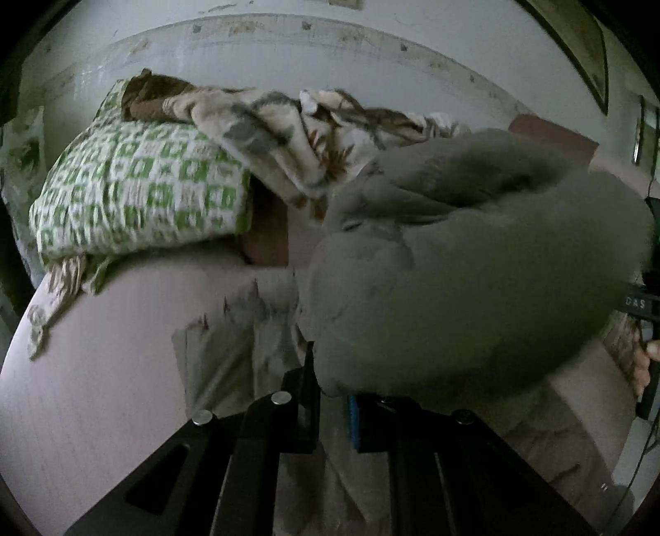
From the lens, the point at (314, 223) is about 17.6 in away.
Between the point at (179, 257) and the point at (404, 138), the one more in the foreground is the point at (179, 257).
The camera's distance to the point at (290, 94) comes out to 20.7 in.
The point at (331, 96) appears at a camera distance of 19.0 in.
Measured from the camera, the point at (281, 74) sits behind the point at (131, 219) by 7.6 in.
